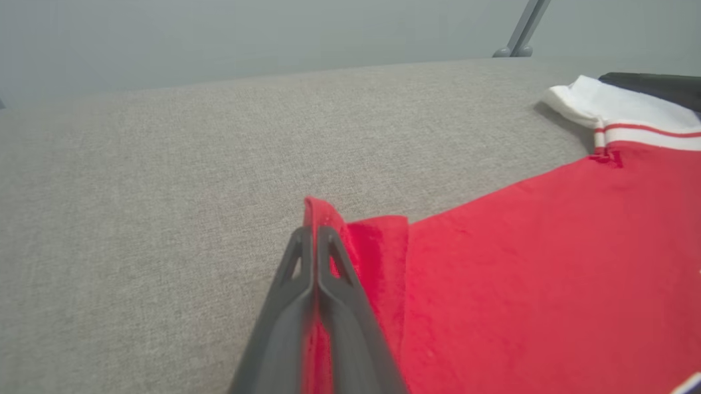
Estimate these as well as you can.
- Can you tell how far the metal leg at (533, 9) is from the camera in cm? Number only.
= 66.0
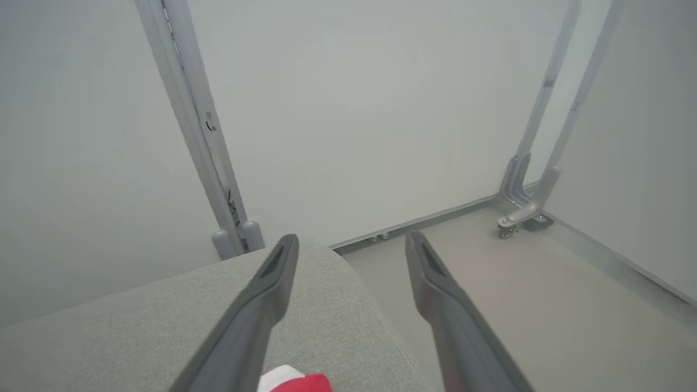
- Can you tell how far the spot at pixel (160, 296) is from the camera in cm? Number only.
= 32.4
